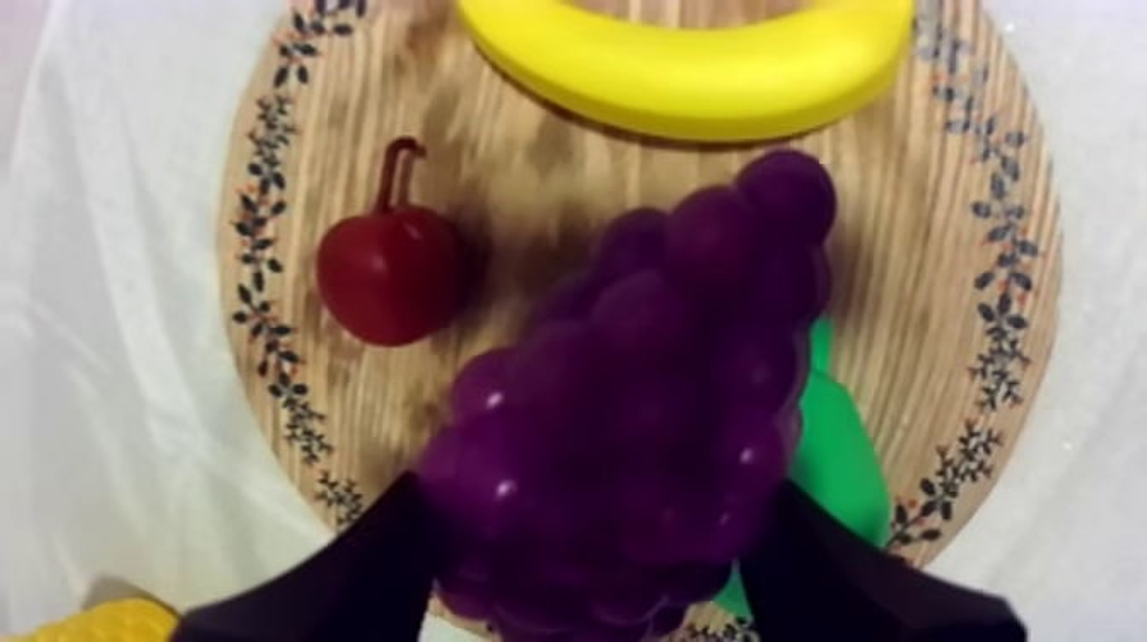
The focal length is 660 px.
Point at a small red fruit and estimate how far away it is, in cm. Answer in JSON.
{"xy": [388, 263], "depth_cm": 20.4}
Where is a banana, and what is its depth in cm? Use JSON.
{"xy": [758, 81], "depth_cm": 18.3}
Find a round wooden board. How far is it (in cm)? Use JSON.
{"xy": [372, 74], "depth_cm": 23.2}
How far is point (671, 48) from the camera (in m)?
0.190
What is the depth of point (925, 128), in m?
0.192
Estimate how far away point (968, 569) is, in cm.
22.6
